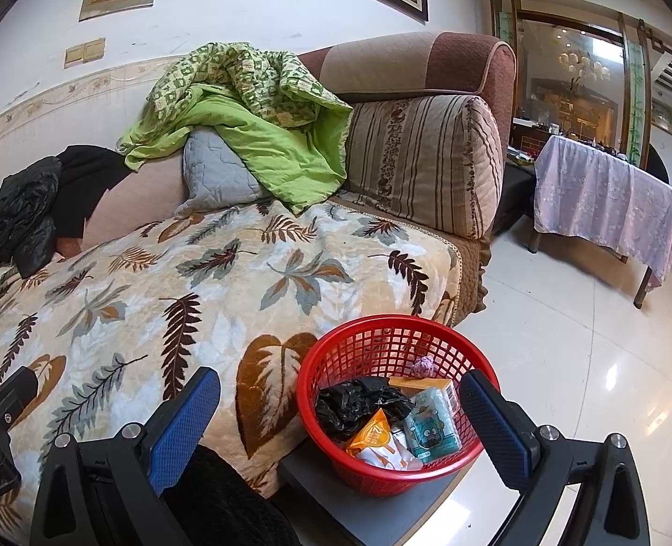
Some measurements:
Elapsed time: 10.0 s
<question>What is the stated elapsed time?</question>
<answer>The stated elapsed time is 10.0 seconds.</answer>
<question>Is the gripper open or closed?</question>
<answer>Open</answer>
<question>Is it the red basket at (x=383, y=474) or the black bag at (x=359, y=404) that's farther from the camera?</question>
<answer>black bag</answer>
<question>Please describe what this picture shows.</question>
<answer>The picture shows a red plastic basket containing a black bag and several packages, positioned in front of a sofa with a leaf-patterned cover, with gripper jaws visible in the foreground.</answer>
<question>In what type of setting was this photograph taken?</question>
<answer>A home living area</answer>
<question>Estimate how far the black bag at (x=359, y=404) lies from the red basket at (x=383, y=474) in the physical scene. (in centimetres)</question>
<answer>9.6</answer>
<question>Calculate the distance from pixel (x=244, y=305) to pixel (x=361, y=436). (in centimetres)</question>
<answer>23.1</answer>
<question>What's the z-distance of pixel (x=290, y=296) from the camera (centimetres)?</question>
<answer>39.9</answer>
